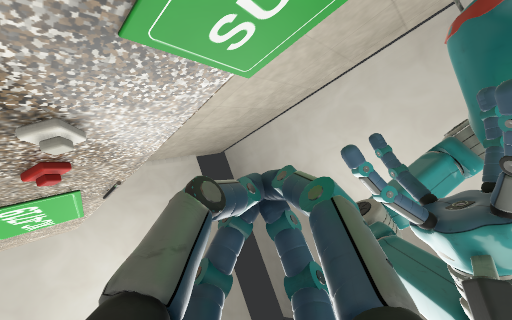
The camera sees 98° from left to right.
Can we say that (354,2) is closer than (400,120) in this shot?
Yes

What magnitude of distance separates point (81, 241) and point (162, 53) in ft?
9.278

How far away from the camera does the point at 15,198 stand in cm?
41.3

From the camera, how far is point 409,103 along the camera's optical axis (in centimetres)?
222.5

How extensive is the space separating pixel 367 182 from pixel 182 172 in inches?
131.97

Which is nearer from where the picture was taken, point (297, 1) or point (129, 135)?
point (297, 1)

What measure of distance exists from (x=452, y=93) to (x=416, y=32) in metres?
0.666

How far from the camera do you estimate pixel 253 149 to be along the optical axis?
366.1 cm

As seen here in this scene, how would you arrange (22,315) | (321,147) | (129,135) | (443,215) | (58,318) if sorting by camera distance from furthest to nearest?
(321,147) > (58,318) > (22,315) > (129,135) > (443,215)

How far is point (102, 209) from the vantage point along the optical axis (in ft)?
8.159

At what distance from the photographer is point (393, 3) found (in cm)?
159.4

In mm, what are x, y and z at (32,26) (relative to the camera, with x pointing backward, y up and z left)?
(-140, 83, 140)

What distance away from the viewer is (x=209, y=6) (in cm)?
16.7

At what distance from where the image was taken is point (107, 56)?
0.597ft

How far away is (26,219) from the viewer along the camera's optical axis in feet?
1.846

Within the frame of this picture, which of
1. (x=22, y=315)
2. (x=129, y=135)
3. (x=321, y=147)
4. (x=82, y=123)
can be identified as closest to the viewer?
(x=82, y=123)

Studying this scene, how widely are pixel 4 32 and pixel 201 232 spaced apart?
7.33 inches

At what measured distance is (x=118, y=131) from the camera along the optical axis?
0.310m

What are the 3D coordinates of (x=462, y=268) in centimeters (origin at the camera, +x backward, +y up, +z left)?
(-18.5, -9.0, -17.1)

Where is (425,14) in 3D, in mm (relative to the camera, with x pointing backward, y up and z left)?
(-1918, 1250, -1456)

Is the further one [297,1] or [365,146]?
[365,146]

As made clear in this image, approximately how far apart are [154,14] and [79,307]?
291.2cm

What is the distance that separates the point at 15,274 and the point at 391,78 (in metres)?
3.910
